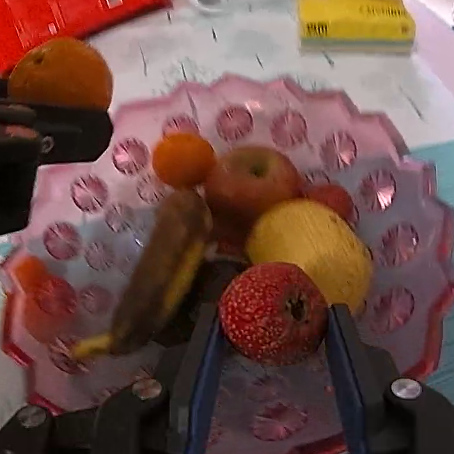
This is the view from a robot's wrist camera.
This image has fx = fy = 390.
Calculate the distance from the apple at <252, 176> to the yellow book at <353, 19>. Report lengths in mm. about 264 millimeters
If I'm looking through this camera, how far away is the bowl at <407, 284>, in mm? about 206 millimeters
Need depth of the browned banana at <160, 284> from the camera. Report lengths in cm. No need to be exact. about 18 centimeters
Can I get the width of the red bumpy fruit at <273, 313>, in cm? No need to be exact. about 3 centimeters
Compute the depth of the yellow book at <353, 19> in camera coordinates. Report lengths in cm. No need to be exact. about 39 centimeters
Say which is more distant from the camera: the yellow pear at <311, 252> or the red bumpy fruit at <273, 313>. the yellow pear
